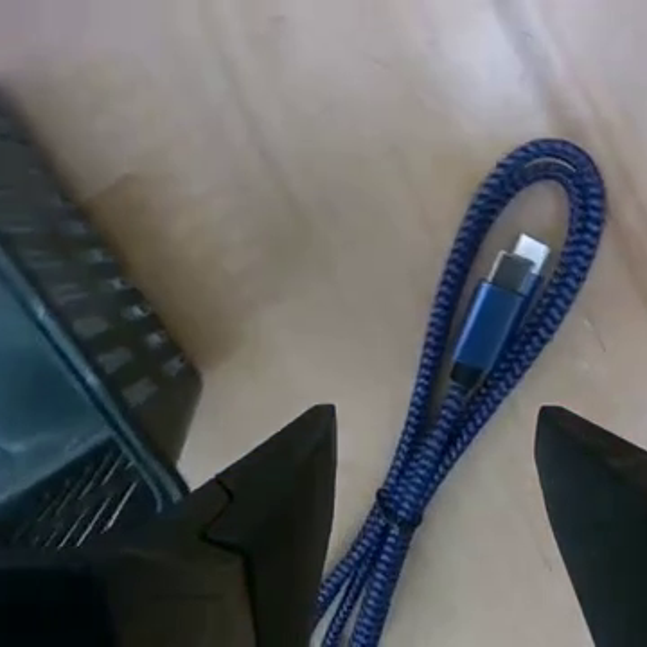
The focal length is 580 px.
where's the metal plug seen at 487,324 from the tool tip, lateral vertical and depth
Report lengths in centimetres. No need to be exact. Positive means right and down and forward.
(+1, -1, +2)

